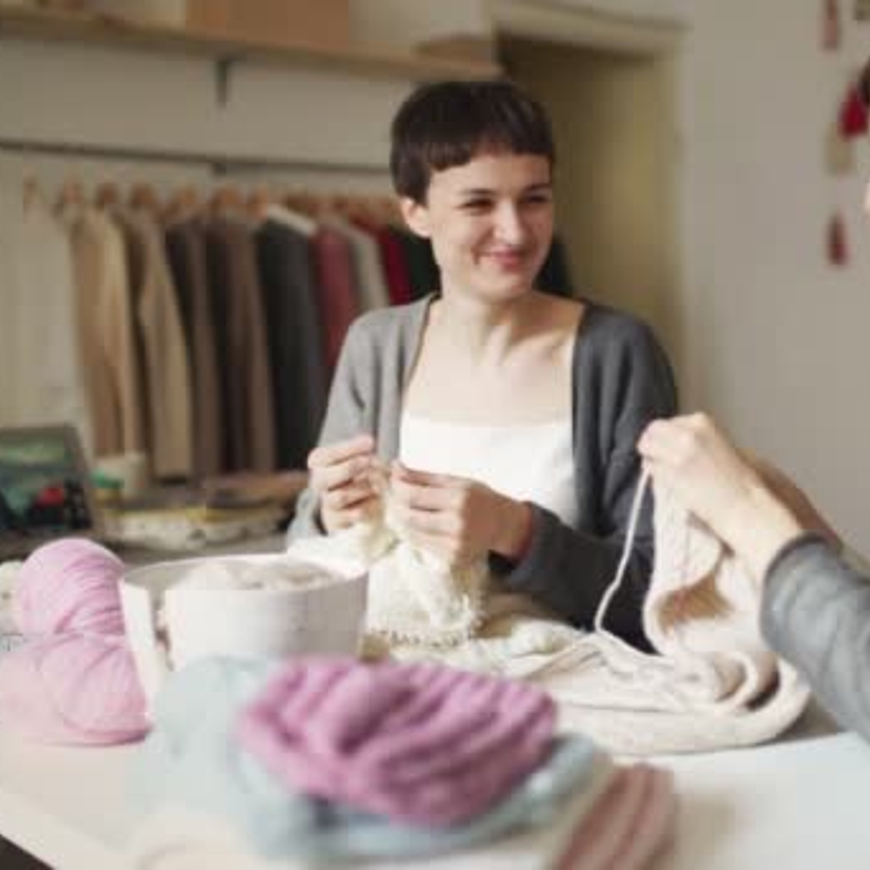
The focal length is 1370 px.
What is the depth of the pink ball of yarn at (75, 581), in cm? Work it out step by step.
Edge pixels: (12, 588), (118, 588)
True size ≈ 9.4 cm
Size in the image = 118 - 12 = 106 px
Depth = focal length * true size / size in the image = 1370 * 9.4 / 106 = 121.5 cm
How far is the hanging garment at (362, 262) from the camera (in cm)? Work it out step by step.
Edge pixels: (339, 216), (384, 307)
True size ≈ 29.1 cm
Size in the image = sqrt((384 - 339)^2 + (307 - 216)^2) = 102 px
Depth = focal length * true size / size in the image = 1370 * 29.1 / 102 = 390.9 cm
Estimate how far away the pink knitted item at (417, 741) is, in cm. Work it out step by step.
Edge pixels: (248, 702), (542, 761)
True size ≈ 15.5 cm
Size in the image = sqrt((542 - 248)^2 + (761 - 702)^2) = 300 px
Depth = focal length * true size / size in the image = 1370 * 15.5 / 300 = 70.8 cm
